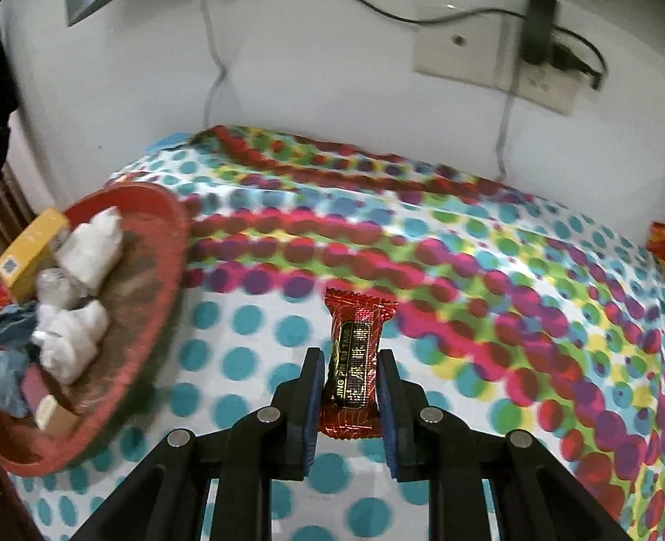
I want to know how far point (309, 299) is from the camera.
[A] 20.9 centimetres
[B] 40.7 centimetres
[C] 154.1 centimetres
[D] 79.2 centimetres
[A] 20.9 centimetres
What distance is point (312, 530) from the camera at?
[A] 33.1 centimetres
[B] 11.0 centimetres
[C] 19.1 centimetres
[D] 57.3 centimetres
[B] 11.0 centimetres
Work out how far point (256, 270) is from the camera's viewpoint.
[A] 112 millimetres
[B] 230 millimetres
[B] 230 millimetres
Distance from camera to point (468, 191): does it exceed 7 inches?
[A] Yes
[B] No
[A] Yes
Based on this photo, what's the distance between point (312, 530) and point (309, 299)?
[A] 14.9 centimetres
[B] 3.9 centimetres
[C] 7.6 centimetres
[A] 14.9 centimetres
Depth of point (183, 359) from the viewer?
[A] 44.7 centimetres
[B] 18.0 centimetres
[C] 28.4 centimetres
[B] 18.0 centimetres
